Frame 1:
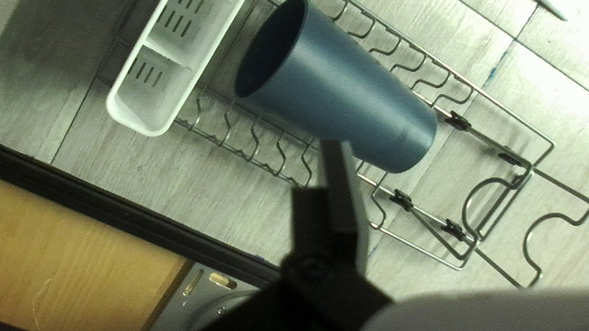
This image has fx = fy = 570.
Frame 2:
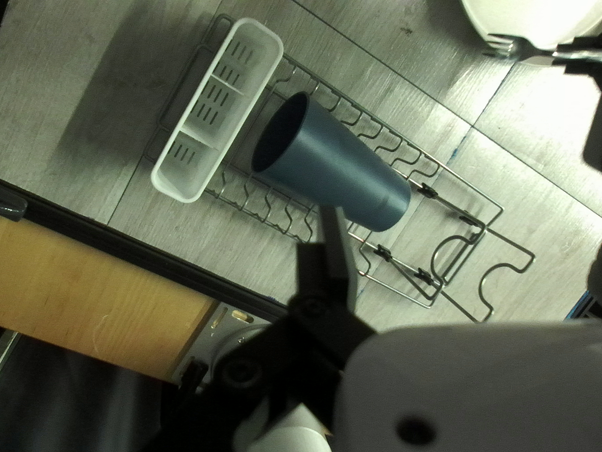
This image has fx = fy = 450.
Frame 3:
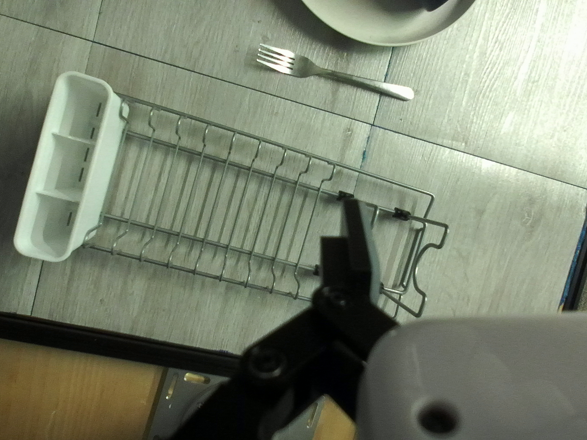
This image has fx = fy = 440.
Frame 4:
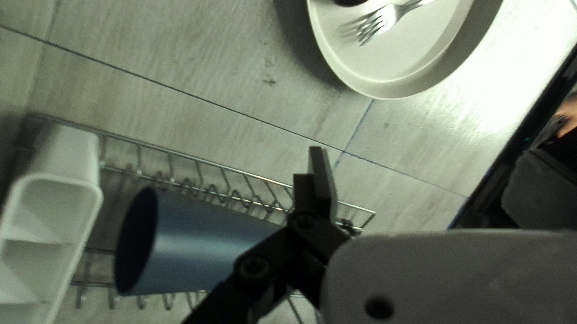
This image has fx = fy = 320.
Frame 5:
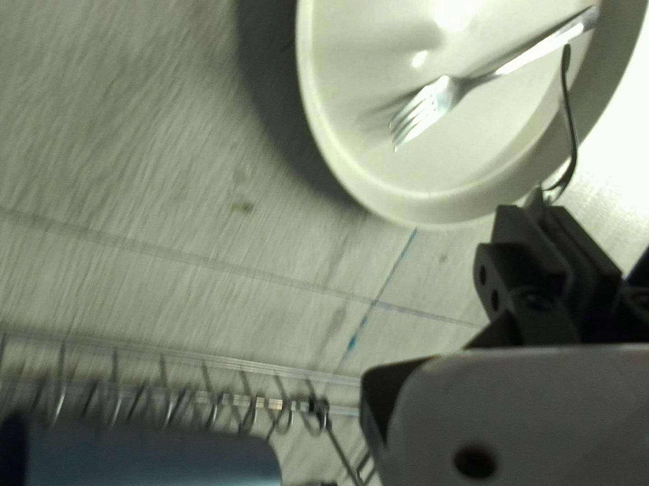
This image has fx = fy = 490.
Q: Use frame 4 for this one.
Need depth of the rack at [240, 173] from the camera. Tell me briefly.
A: Roughly 35.1 centimetres.
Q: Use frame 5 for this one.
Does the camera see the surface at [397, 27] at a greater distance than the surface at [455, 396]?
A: yep
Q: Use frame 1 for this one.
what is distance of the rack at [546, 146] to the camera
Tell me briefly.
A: 57.2 centimetres, roughly.
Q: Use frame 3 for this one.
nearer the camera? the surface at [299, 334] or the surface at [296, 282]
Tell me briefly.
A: Should be the surface at [299, 334].
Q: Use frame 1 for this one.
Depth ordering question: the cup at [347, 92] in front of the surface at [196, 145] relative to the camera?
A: yep
